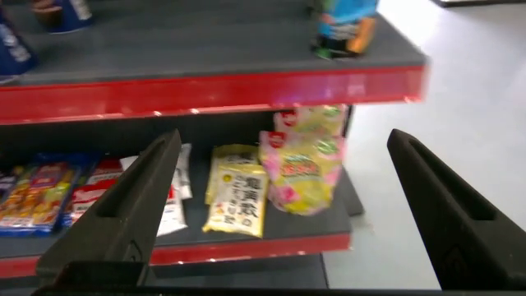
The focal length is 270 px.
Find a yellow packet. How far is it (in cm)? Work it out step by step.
Pixel: (238, 197)
Edge pixels: (216, 196), (265, 201)
Apparent size = √((265 − 216)² + (201 − 196)²) = 49 px
Real size ≈ 11.7 cm
Distance from the camera = focal length × real size / apparent size = 270 × 11.7 / 49 = 64.5 cm
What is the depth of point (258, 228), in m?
0.615
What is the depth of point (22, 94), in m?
0.288
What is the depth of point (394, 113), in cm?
167.1
